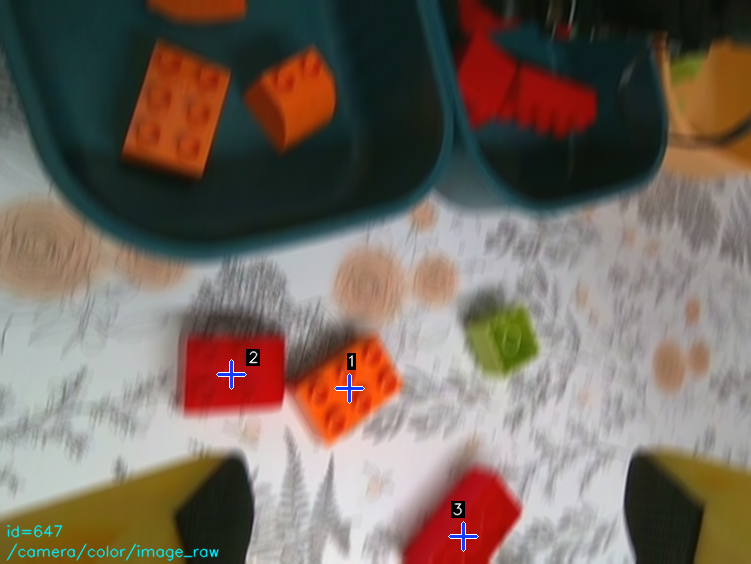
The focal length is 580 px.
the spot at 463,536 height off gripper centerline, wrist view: down: 18 cm
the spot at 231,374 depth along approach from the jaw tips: 13 cm
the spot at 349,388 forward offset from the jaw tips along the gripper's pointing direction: 15 cm
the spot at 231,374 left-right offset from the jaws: left: 9 cm
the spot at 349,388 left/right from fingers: left: 4 cm
